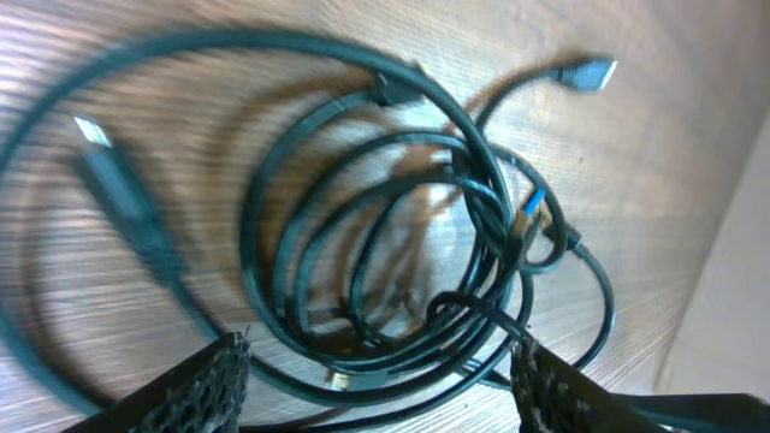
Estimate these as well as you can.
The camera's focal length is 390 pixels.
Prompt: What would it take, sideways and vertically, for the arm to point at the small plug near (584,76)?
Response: 12.3 cm to the right / 4.5 cm up

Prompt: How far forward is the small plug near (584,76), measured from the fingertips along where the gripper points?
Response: approx. 18.3 cm

